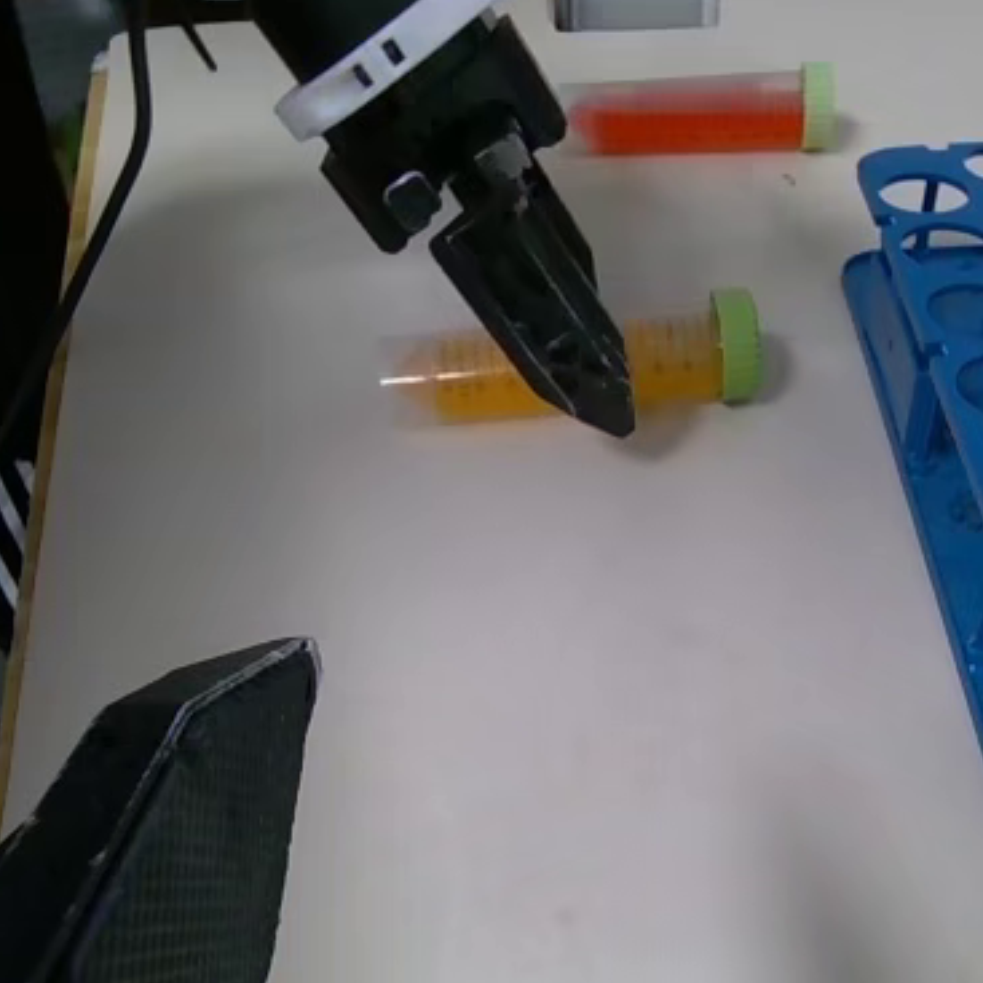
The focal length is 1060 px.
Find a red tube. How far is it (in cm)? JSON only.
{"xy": [687, 119], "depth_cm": 44.3}
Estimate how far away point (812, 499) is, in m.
0.304
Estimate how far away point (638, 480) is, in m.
0.313
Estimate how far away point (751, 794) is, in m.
0.238
